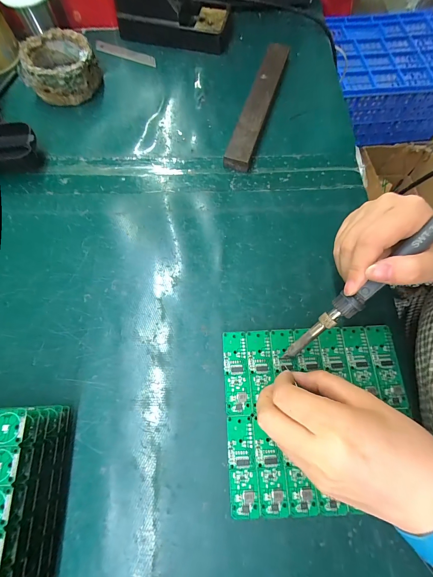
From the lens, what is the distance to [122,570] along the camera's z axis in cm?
19.5

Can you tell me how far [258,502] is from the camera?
0.20 meters

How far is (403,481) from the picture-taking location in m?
0.15

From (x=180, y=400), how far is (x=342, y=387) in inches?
5.18

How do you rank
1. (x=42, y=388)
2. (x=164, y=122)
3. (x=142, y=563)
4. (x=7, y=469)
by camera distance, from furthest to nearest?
(x=164, y=122), (x=42, y=388), (x=142, y=563), (x=7, y=469)

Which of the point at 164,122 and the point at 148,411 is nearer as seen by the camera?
the point at 148,411

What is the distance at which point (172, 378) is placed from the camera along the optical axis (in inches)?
9.45

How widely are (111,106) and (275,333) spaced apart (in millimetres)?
346

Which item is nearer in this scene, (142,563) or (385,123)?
(142,563)

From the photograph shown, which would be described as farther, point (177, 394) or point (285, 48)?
point (285, 48)

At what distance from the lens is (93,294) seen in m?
0.27

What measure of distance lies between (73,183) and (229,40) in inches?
11.91

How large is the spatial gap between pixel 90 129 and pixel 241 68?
0.722 feet

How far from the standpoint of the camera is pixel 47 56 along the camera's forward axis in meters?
0.35

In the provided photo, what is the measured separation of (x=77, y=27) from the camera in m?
0.39

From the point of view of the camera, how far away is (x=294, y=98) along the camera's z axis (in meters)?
0.36

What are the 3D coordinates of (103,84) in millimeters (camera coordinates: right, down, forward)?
(-150, -270, 354)

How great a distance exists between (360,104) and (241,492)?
3.515 ft

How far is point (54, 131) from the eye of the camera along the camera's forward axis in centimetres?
33.0

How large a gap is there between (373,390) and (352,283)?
0.10 meters

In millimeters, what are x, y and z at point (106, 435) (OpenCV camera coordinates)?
(-92, 123, 224)

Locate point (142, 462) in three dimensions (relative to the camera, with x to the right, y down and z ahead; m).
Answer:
(-0.060, 0.142, 0.217)

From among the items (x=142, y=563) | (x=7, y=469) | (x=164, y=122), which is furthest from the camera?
(x=164, y=122)
